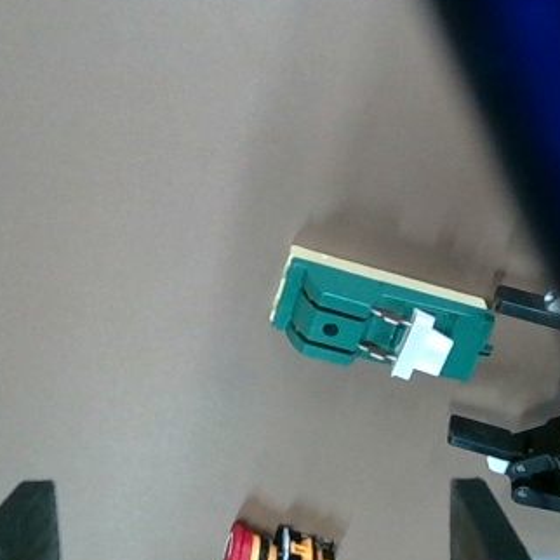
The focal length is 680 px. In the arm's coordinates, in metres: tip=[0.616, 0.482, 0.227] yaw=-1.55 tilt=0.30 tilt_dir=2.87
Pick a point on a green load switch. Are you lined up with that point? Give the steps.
Green load switch: pixel (341, 312)
Spot straight below the gripper: (310, 200)
Offset right in the image ≈ 0.019 m
Offset up in the image ≈ -0.046 m
Image right, in the arm's axes = (cos(yaw), sin(yaw)) = (cos(-1.55), sin(-1.55)) = (0.021, -1.000)
Image up, in the arm's axes = (-sin(yaw), cos(yaw)) = (1.000, 0.021)
Move = offset right * image right + offset up * image up = 0.019 * (0.021, -1.000) + (-0.046) * (1.000, 0.021) = (-0.046, -0.020) m
Target = tip + move = (0.616, 0.482) + (-0.046, -0.020) = (0.570, 0.462) m
Distance to move = sqrt((-0.046)^2 + (-0.020)^2) = 0.050 m
Lined up (within 0.02 m)? 0.050 >= 0.02, so no
